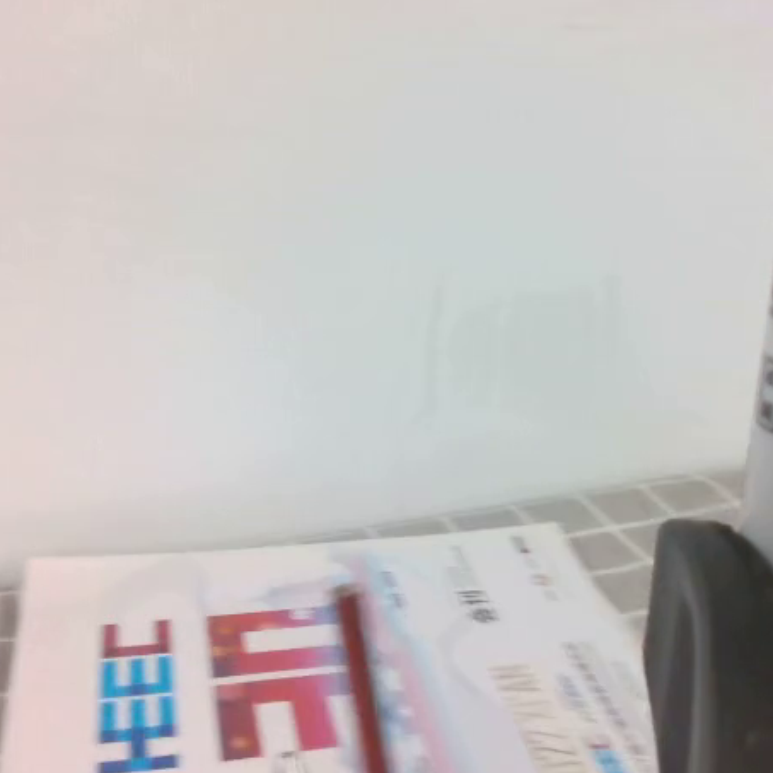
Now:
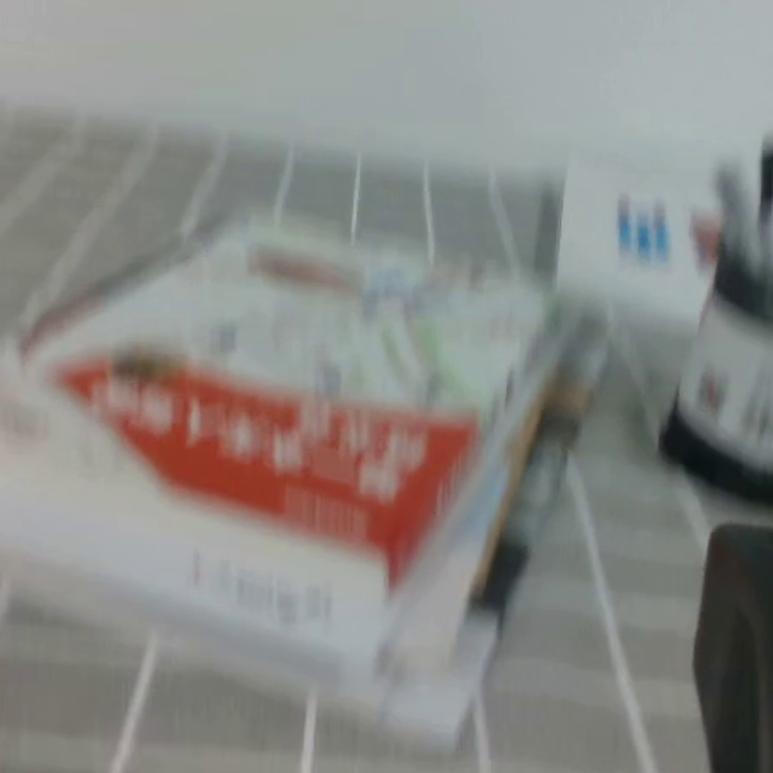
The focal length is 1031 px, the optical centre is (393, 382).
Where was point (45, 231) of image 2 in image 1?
out of view
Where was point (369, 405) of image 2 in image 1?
out of view
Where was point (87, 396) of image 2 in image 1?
out of view
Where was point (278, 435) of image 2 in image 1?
out of view
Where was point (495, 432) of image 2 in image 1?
out of view
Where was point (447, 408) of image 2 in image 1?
out of view
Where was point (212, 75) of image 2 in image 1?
out of view
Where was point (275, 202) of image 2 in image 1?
out of view
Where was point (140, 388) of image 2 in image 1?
out of view
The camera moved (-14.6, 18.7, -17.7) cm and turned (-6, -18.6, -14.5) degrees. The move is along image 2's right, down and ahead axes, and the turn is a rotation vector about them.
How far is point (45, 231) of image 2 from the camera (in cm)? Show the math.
Same point in image 1: out of view, so can't triangulate
Depth by eye ≈ 56.9 cm
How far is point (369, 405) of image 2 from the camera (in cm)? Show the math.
Same point in image 1: out of view, so can't triangulate
Depth by eye ≈ 38.5 cm
